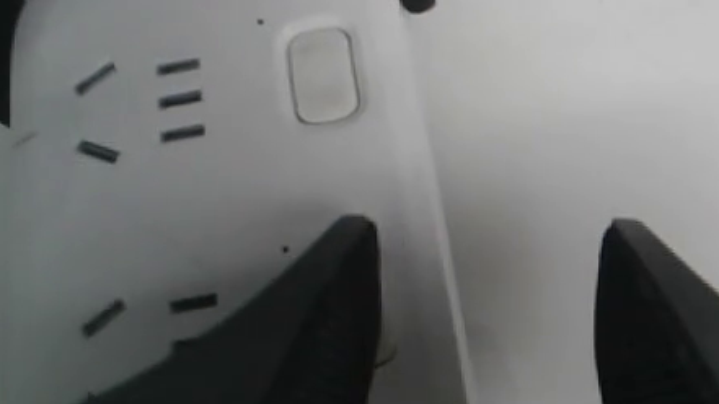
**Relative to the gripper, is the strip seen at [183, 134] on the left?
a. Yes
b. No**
a

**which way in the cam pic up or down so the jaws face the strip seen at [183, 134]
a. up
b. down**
a

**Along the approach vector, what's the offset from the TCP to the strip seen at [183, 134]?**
1.0 inches.

